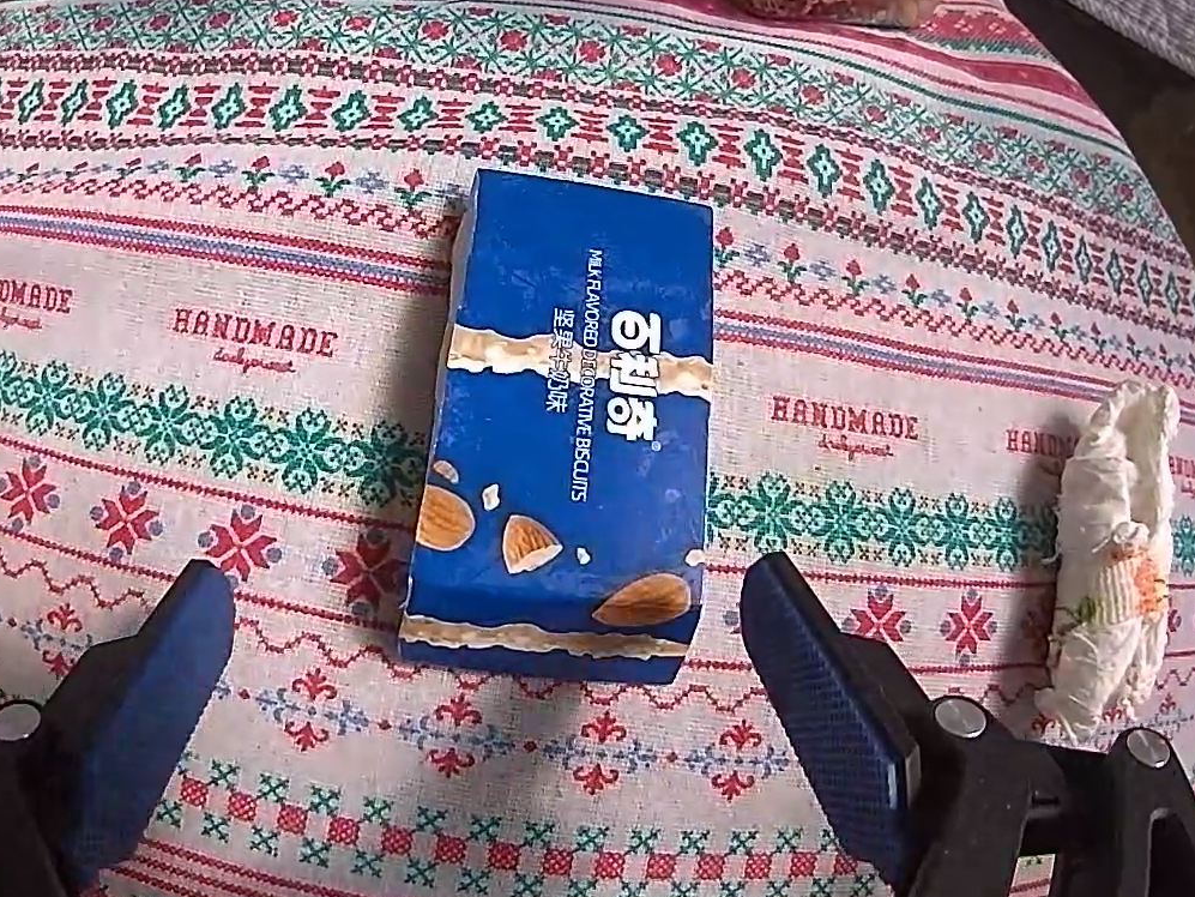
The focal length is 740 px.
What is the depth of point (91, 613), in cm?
14.0
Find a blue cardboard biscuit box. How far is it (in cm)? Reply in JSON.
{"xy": [565, 499], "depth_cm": 13.4}
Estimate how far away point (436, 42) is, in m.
0.19
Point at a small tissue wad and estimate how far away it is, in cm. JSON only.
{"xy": [1117, 488], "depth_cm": 12.9}
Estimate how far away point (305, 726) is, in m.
0.14
